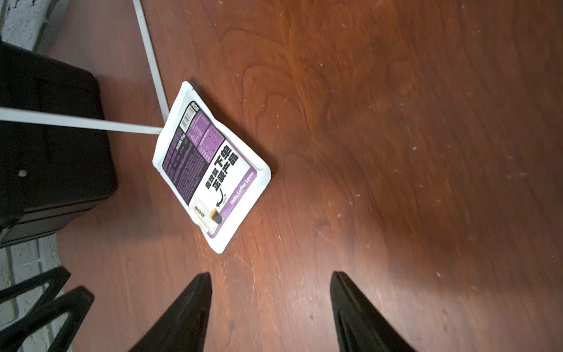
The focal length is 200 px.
Work out how much the end effector should move sideways and vertically to point at the bag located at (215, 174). Answer in a sentence.
Before approaching the bag, the arm must first move 1.9 inches left and 0.5 inches up.
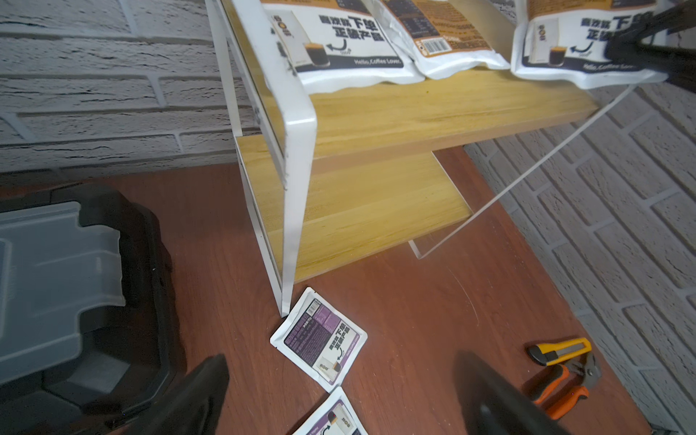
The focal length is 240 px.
Work out how much the end effector should move sideways and vertically to point at the bag located at (564, 30). Answer in a sentence.
Before approaching the bag located at (564, 30), the arm must first move 7.2 inches right and 5.1 inches up.
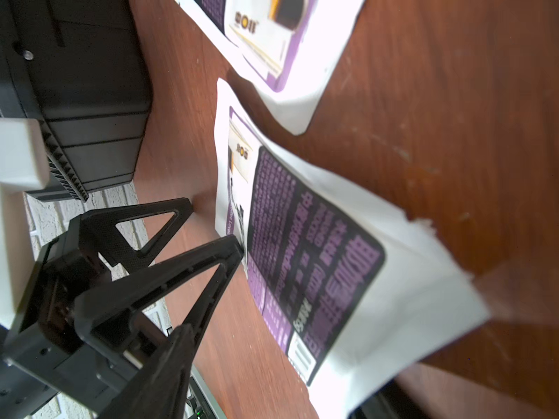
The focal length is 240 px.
Work out how much the end effector should move sideways and vertically to point at the bag located at (354, 245). Answer in a sentence.
Before approaching the bag located at (354, 245), the arm must first move 1.1 inches right and 1.8 inches up.
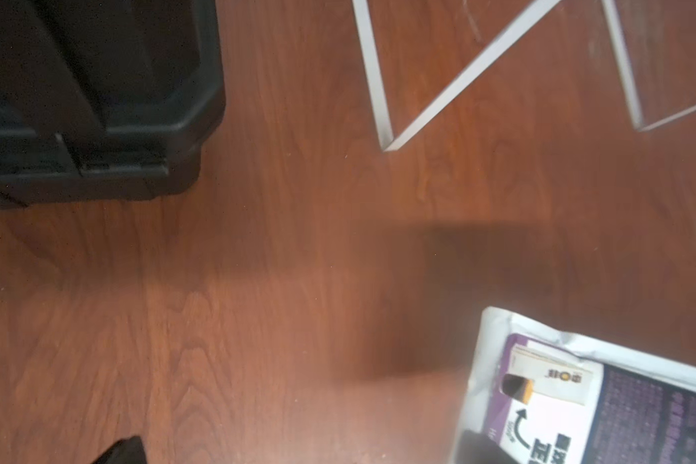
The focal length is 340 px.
Work out how much the end effector should move sideways and vertically to point at the black toolbox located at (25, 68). Answer in a sentence.
Before approaching the black toolbox, the arm must first move 2.6 inches left and 3.5 inches up.
